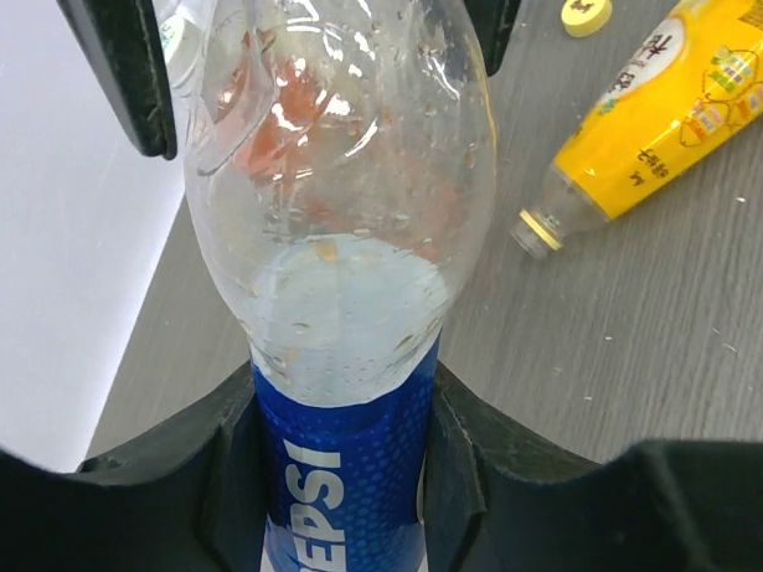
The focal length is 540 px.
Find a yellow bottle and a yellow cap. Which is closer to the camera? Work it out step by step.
Yellow bottle: at (731, 50), depth: about 24.0 cm
Yellow cap: at (588, 24), depth: about 35.1 cm
Compare the depths: 24.0 < 35.1
Answer: yellow bottle
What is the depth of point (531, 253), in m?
0.337
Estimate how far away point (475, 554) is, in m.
0.080
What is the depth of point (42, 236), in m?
0.583
